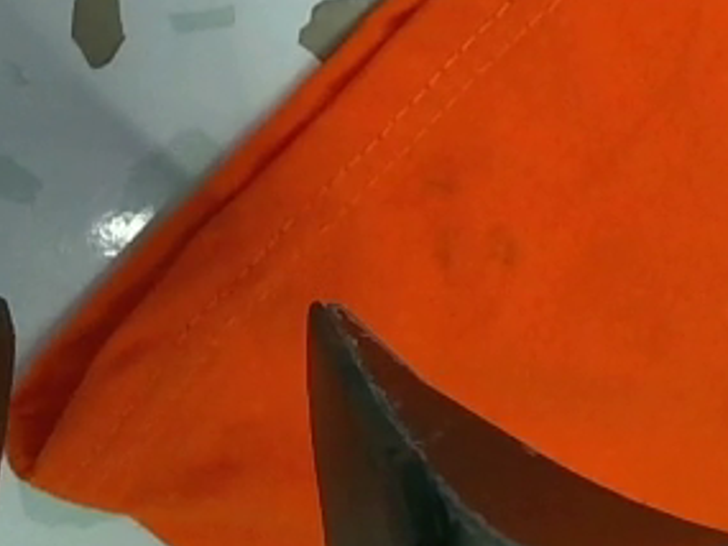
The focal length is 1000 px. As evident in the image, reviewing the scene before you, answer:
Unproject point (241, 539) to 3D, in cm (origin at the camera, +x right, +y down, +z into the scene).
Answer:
(-2.5, 5.2, 20.0)

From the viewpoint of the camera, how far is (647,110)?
18.4 centimetres

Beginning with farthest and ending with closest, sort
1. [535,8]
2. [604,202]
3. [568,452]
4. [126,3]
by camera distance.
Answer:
[568,452], [604,202], [535,8], [126,3]

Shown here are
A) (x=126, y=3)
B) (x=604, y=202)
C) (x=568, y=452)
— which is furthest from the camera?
(x=568, y=452)

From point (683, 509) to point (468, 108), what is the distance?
0.112 meters

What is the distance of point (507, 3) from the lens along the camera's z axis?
165 mm

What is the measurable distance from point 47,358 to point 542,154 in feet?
0.308

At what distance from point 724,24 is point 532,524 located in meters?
0.133

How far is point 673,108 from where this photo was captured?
0.186 meters

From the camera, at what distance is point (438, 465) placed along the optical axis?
0.090m

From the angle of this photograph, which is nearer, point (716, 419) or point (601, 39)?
point (601, 39)

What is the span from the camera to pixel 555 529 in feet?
0.244

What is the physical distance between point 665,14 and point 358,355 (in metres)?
0.094

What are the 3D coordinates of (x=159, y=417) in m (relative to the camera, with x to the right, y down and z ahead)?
(-0.037, 0.026, 0.179)

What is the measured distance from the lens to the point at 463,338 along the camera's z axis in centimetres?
19.4

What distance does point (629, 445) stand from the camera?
0.220m

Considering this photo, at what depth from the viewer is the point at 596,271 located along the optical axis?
19.7cm

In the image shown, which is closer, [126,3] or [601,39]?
[126,3]

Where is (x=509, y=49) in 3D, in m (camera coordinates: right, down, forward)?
(0.024, -0.038, 0.169)

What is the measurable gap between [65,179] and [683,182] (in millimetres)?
113

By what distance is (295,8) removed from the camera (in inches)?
6.12

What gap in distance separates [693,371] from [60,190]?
0.133 metres

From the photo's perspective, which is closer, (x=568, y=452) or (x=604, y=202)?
(x=604, y=202)
